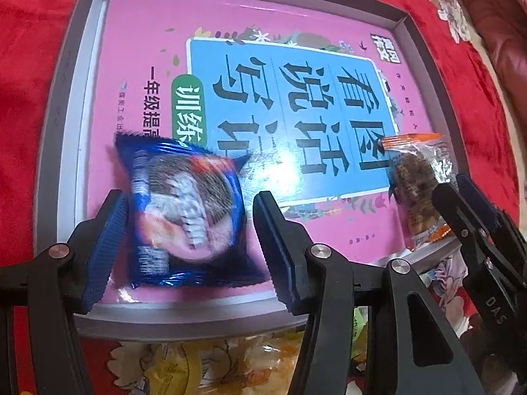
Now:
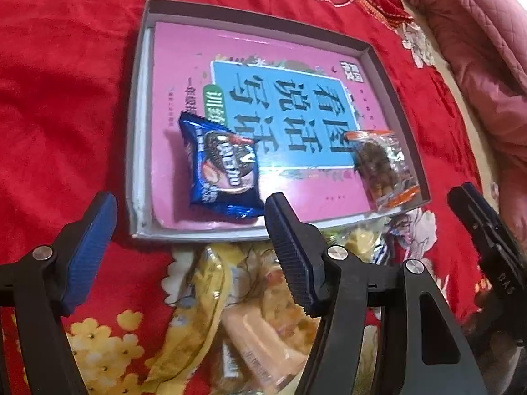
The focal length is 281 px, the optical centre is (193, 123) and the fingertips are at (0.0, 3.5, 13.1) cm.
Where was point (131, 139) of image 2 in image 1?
[52, 170]
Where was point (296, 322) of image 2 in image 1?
out of view
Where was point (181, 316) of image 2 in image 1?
out of view
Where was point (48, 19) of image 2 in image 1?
out of view
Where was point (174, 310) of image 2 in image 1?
[128, 394]
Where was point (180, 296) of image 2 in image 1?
[133, 382]
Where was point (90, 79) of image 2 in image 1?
[7, 85]
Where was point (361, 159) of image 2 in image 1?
[399, 177]
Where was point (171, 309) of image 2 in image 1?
[124, 392]
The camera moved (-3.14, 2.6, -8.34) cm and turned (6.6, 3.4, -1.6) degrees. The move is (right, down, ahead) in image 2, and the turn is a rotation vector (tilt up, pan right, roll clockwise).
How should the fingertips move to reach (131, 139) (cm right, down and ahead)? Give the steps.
Match in image 1: (52, 170)
Lens distortion: too large to triangulate
Depth by eye ≈ 19.0 cm
Right of the camera = (x − centre x) × depth / focal length = (131 − 193) × 19.0 / 281 = -4.2 cm
Down from the camera = (y − centre y) × depth / focal length = (139 − 123) × 19.0 / 281 = 1.1 cm
Offset = (right, down, depth) − fingertips = (-4.2, 1.1, 19.0) − (0.0, 3.5, 13.1) = (-4.2, -2.4, 5.9) cm
Between the fingers? no
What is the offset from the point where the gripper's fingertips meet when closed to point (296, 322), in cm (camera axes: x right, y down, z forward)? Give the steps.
Match in image 1: out of view, so can't triangulate
Depth by eye ≈ 14.4 cm
Right of the camera ≈ 6.9 cm
Down from the camera ≈ 13.3 cm
Offset = (right, down, depth) − fingertips = (6.9, 13.3, 14.4) − (0.0, 3.5, 13.1) = (6.9, 9.8, 1.3) cm
Between the fingers? no
